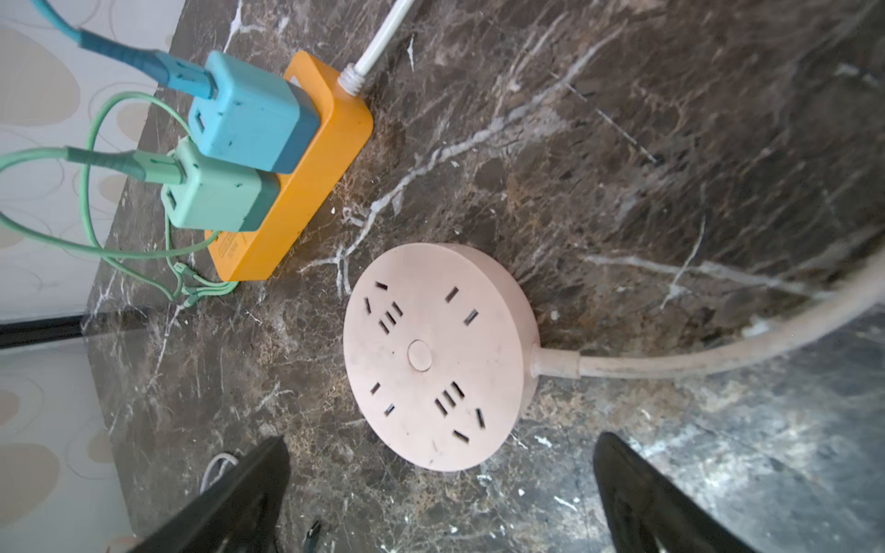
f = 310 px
Prompt: In a y-up frame laid over the photo, is the y component of the offset vector from the blue plug at [249, 114] toward the green plug at [215, 201] positive or negative?
Response: negative

Prompt: With the camera turning leftward, would whatever is at the centre of the current view leave the shot earlier or later than the blue plug at [249, 114]?
Response: earlier

Prompt: Sweeping across the picture rightward, which of the green plug at [215, 201] or the round socket at [436, 354] gets touched first?
Response: the green plug

Prompt: From the wrist camera's view, on which side of the gripper, right or left, could another object sit without sharing the blue plug at [249, 114]'s side?
Response: right

Prompt: Seen from the camera, which direction should I sweep my arm to get from the round socket at [436, 354] over to the green plug at [215, 201]: right or left?
Response: left

Prompt: If the items were listed from top to bottom as they appear in the image, would the blue plug at [249, 114] come before the green plug at [215, 201]?
Response: yes

